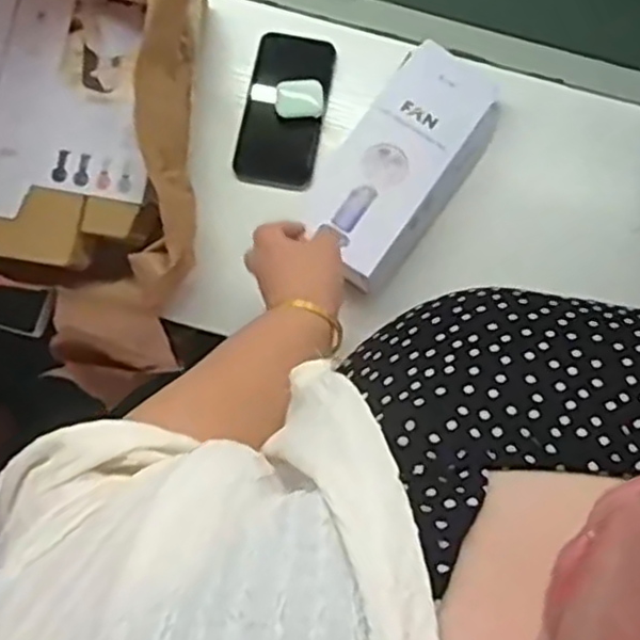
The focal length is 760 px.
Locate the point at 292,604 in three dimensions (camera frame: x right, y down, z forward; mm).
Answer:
(-7, 82, 236)

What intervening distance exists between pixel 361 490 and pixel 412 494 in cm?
1.9

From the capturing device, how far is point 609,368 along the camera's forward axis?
1.094 ft

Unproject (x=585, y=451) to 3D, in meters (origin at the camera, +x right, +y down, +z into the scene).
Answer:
(0.107, 0.053, 0.305)

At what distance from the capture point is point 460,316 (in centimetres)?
36.7

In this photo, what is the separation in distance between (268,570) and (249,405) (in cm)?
24.7

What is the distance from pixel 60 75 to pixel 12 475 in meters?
0.40

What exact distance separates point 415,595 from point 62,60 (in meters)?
0.62

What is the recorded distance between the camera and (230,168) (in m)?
0.76

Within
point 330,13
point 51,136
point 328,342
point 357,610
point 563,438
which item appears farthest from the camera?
point 330,13

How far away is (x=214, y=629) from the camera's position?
0.760 feet

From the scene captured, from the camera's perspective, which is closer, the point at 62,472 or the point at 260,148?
the point at 62,472

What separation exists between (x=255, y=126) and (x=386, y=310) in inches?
8.96

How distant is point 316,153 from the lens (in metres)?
0.75

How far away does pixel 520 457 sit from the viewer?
30.3cm

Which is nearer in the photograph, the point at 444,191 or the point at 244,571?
the point at 244,571

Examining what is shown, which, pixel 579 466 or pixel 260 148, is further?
pixel 260 148

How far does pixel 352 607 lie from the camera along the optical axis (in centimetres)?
23.4

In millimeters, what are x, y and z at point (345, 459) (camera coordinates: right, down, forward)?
(10, 53, 302)

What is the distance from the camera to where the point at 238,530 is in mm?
271

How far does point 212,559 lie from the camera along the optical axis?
26.0 centimetres

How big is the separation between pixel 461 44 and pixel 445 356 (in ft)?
1.65

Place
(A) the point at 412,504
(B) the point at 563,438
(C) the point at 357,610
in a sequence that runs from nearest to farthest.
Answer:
(C) the point at 357,610
(A) the point at 412,504
(B) the point at 563,438
